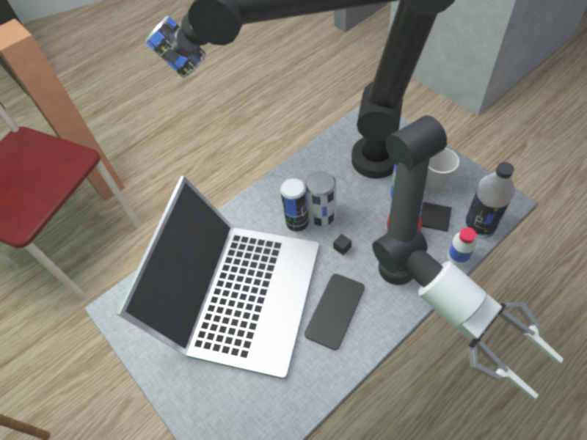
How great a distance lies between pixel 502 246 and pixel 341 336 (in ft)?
4.061

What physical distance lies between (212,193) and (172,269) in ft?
4.222

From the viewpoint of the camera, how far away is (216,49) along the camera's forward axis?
2757 mm

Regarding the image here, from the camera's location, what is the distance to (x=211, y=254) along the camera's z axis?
3.307 ft

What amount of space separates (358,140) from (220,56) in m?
1.807

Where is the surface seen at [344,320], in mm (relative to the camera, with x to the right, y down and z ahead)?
(101, 199, 941)

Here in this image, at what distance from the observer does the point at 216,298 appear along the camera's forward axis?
38.78 inches

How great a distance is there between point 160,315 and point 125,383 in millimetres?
1008

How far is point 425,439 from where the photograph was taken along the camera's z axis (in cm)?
154.0

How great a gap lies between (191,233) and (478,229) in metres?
0.599

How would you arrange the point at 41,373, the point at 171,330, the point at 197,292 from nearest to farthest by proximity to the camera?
the point at 171,330 → the point at 197,292 → the point at 41,373

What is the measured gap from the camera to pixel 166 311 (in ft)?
2.916

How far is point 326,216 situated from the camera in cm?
104.5

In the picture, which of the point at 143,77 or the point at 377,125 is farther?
the point at 143,77

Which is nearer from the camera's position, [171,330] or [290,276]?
[171,330]

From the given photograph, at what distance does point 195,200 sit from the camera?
3.211ft

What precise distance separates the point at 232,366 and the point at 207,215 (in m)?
0.312

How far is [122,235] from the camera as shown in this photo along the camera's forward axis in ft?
6.825

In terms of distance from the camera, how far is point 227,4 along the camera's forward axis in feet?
2.545

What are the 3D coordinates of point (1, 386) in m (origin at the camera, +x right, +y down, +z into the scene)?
(-1.074, 0.611, 1.750)

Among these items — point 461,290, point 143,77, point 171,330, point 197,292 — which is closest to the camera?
point 461,290

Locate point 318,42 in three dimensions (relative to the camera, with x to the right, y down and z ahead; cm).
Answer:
(14.4, -101.1, 271.7)
